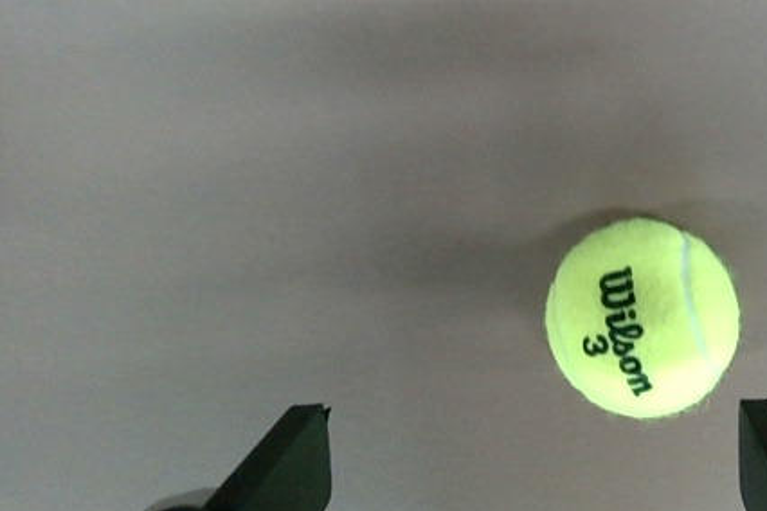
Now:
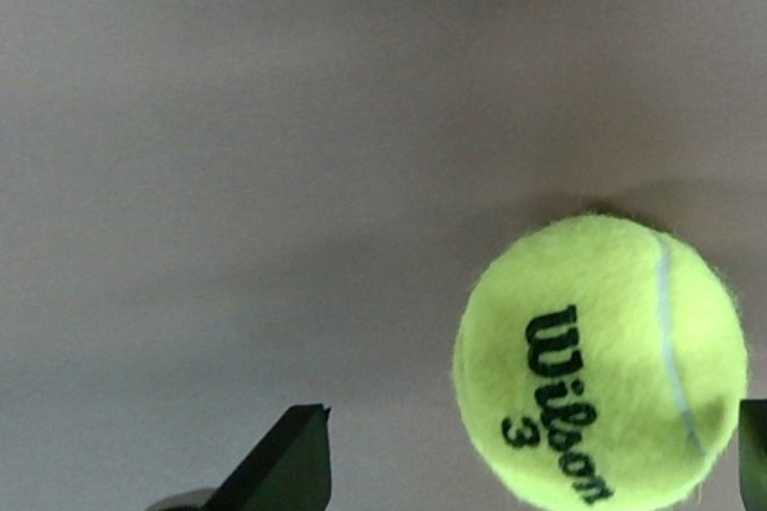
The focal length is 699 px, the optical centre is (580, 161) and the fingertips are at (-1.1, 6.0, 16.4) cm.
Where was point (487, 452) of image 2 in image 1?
[568, 366]
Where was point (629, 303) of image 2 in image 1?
[663, 266]
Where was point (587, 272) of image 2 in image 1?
[637, 248]
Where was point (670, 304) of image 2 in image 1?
[689, 269]
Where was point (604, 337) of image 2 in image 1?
[648, 285]
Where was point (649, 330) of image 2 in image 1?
[676, 282]
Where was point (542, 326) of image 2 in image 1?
[610, 279]
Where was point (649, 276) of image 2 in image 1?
[675, 252]
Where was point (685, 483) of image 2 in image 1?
[699, 389]
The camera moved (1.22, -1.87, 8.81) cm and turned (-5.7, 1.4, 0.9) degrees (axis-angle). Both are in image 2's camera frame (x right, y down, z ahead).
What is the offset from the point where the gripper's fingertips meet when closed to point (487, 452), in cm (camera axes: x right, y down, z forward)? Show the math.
In image 1: (568, 366)
Lens distortion: small
With the camera's turn undone = (568, 366) rotated by (5.7, -1.4, -0.9) degrees = (554, 293)
Parallax in y = 293 − 452 = -159 px
Pixels from centre = 293 − 161 = 132 px
Depth = (focal length × move down − pixels from centre × move ahead) ÷ parallax = (699 × (-1.87) − 132 × 8.81) ÷ (-159) = (-1307.13 − 1162.92) ÷ (-159) = -2470.05 ÷ (-159) = 15.5 cm
Right of the camera = (x − centre x) × depth ÷ focal length = (487 − 580) × 15.5 ÷ 699 = -2.1 cm
Down from the camera = (y − centre y) × depth ÷ focal length = (452 − 161) × 15.5 ÷ 699 = 6.5 cm
From the fingertips = (right, down, depth) − fingertips = (-2.1, 6.5, 15.5) − (-1.1, 6.0, 16.4) = (-1.0, 0.5, -0.9) cm
Between the fingers? yes
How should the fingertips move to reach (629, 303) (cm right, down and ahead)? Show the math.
In image 1: (663, 266)
Lens distortion: small
With the camera's turn undone = (663, 266) rotated by (5.7, -1.4, -0.9) degrees = (646, 194)
Parallax in y = 194 − 303 = -109 px
Pixels from centre = 194 − 161 = 33 px
Depth = (focal length × move down − pixels from centre × move ahead) ÷ parallax = (699 × (-1.87) − 33 × 8.81) ÷ (-109) = (-1307.13 − 290.73) ÷ (-109) = -1597.86 ÷ (-109) = 14.7 cm
Right of the camera = (x − centre x) × depth ÷ focal length = (629 − 580) × 14.7 ÷ 699 = 1.0 cm
Down from the camera = (y − centre y) × depth ÷ focal length = (303 − 161) × 14.7 ÷ 699 = 3.0 cm
From the fingertips = (right, down, depth) − fingertips = (1.0, 3.0, 14.7) − (-1.1, 6.0, 16.4) = (2.1, -3.0, -1.7) cm
Between the fingers? no
